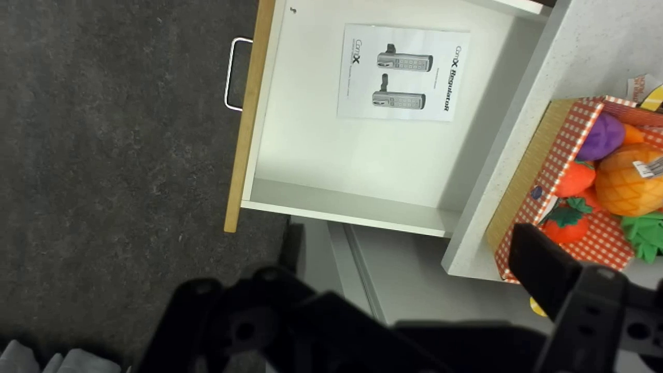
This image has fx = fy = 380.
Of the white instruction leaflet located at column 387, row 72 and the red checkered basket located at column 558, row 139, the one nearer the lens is the red checkered basket.
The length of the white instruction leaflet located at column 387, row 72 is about 8.2 inches.
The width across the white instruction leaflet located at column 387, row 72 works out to 5.8 inches.
